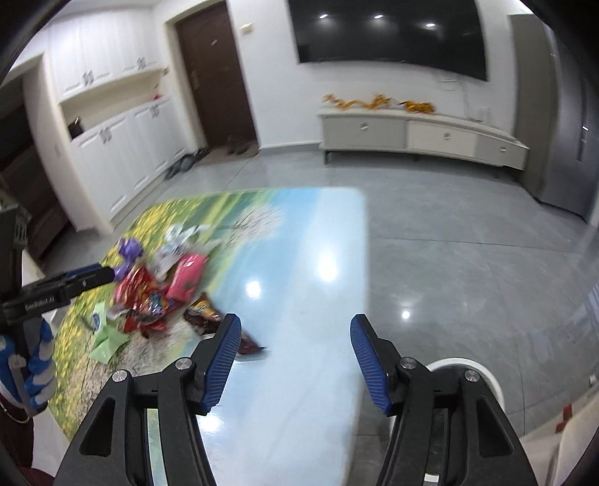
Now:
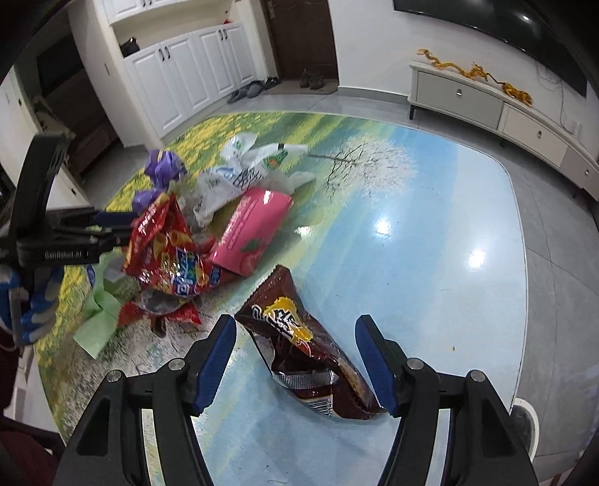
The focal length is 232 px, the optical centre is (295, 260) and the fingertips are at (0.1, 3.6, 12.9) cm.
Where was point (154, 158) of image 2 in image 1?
[123, 243]
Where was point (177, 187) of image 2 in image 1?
[142, 261]
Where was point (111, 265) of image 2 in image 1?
[110, 310]
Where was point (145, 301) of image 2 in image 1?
[137, 318]
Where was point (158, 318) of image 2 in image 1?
[144, 329]
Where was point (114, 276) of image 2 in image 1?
[113, 315]
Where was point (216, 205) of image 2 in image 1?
[167, 268]
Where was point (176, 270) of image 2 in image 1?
[151, 302]
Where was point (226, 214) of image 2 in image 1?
[173, 271]
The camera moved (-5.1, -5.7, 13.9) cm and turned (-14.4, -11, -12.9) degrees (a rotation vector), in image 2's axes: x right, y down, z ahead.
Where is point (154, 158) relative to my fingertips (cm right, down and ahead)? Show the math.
In image 1: (123, 243)
Lens distortion: too large to triangulate
Estimated depth ~ 22.6 cm
Right of the camera ~ -17.3 cm
Down from the camera ~ -12.6 cm
Offset = (right, down, depth) - fingertips = (-17.3, -12.6, 22.6) - (0.1, 3.6, 12.9) = (-17.4, -16.2, 9.7) cm
Would the fingertips close on that exact spot? no
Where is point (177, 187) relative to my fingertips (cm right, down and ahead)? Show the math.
In image 1: (142, 261)
Lens distortion: too large to triangulate
Estimated depth ~ 25.9 cm
Right of the camera ~ -15.2 cm
Down from the camera ~ -9.4 cm
Offset = (right, down, depth) - fingertips = (-15.2, -9.4, 25.9) - (0.1, 3.6, 12.9) = (-15.3, -13.0, 13.0) cm
Would the fingertips close on that exact spot? no
